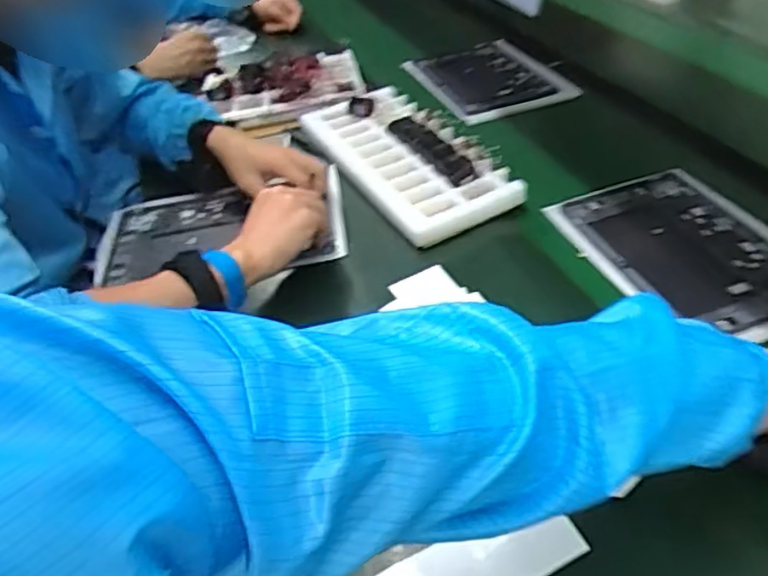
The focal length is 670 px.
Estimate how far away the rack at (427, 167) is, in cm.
89.2
